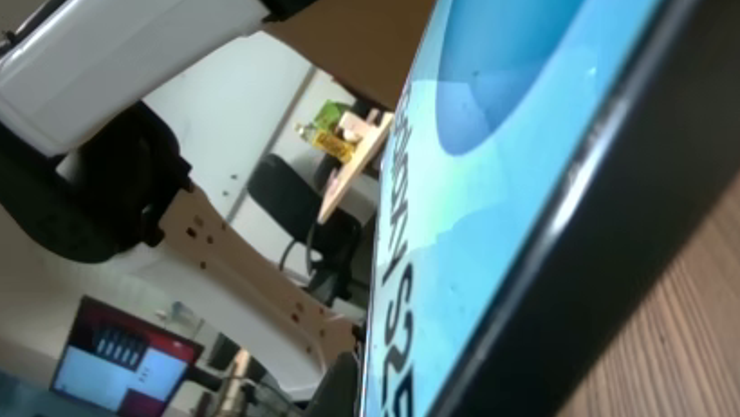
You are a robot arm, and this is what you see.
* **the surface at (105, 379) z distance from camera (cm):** 180
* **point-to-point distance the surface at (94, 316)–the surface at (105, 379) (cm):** 25
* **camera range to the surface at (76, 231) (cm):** 36
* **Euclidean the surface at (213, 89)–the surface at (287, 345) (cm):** 279
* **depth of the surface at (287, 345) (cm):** 45
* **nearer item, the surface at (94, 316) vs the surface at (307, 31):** surface at (307, 31)
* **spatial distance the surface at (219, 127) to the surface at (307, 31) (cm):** 238
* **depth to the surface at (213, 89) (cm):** 304
